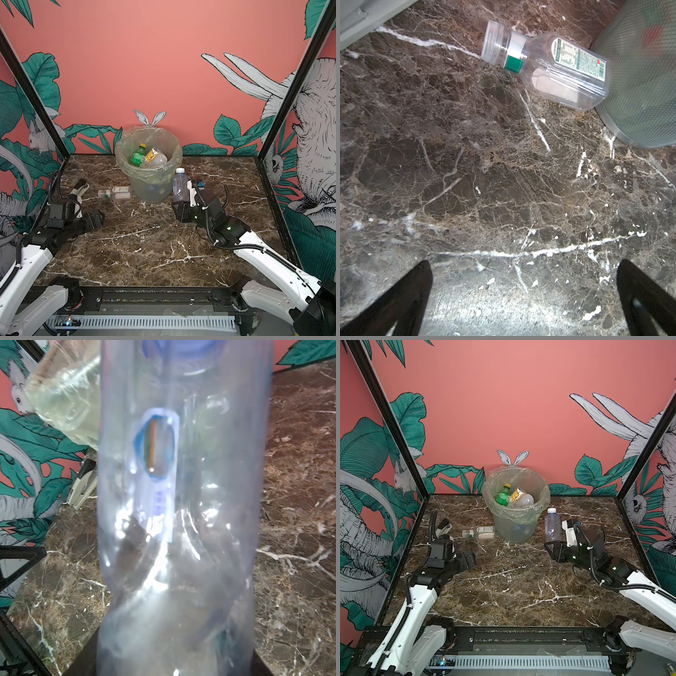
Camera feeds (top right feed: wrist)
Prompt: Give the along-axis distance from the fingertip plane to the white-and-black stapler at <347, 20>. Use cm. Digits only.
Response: 16.3

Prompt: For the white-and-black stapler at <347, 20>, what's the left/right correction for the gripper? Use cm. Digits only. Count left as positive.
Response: 16.9

